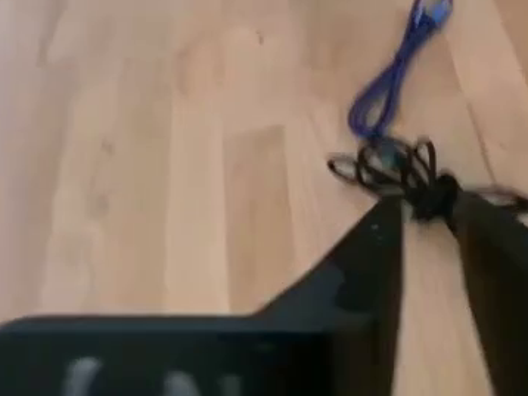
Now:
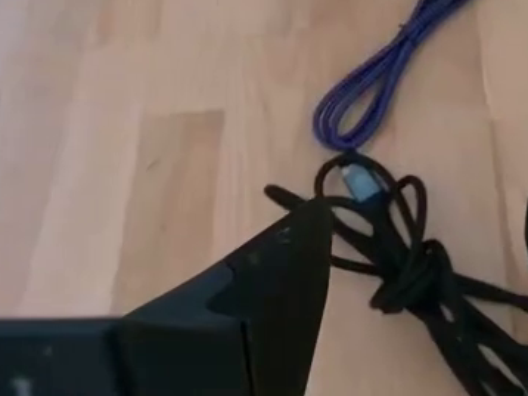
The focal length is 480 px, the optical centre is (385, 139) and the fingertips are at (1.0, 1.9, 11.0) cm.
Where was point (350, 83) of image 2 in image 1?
[368, 92]
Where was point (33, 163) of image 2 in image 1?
[149, 181]
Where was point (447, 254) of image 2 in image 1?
[455, 179]
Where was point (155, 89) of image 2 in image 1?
[230, 118]
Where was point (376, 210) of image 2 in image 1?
[402, 166]
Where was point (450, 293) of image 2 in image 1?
[459, 199]
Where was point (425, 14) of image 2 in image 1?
[410, 40]
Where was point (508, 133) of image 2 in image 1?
[479, 106]
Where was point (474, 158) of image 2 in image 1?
[460, 125]
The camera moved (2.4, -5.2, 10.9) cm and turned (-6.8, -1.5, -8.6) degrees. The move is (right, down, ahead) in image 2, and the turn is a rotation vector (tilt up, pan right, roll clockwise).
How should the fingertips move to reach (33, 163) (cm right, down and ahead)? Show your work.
In image 1: (149, 181)
Lens distortion: small
Without the rotation = (149, 181) rotated by (6.8, 1.5, 8.6) degrees = (165, 90)
Shift in x = 165 - 33 = 132 px
Pixels from centre = 165 - 385 = -220 px
Depth = (focal length · move right - pixels from centre · move ahead) / shift = (480 · 2.4 - (-220) · 10.9) / 132 = (1152 - (-2398)) / 132 = 3550 / 132 = 26.9 cm
Right of the camera ≈ -20.1 cm
Down from the camera ≈ 1.4 cm
Offset = (right, down, depth) - fingertips = (-20.1, 1.4, 26.9) - (1.0, 1.9, 11.0) = (-21.1, -0.5, 15.9) cm
If I closed now, would that point be between the fingertips? no
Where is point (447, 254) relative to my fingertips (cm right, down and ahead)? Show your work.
In image 1: (455, 179)
Lens distortion: small
Without the rotation = (455, 179) rotated by (6.8, 1.5, 8.6) degrees = (465, 133)
Shift in y = 133 - 254 = -121 px
Pixels from centre = 133 - 139 = -6 px
Depth = (focal length · move down - pixels from centre · move ahead) / shift = (480 · (-5.2) - (-6) · 10.9) / (-121) = (-2496 - (-65.4)) / (-121) = -2430.6 / (-121) = 20.1 cm
Right of the camera = (x - centre x) · depth / focal length = (447 - 385) · 20.1 / 480 = 2.6 cm
Down from the camera = (y - centre y) · depth / focal length = (254 - 139) · 20.1 / 480 = 4.8 cm
Offset = (right, down, depth) - fingertips = (2.6, 4.8, 20.1) - (1.0, 1.9, 11.0) = (1.6, 2.9, 9.1) cm
If I closed now, would that point be between the fingertips? no
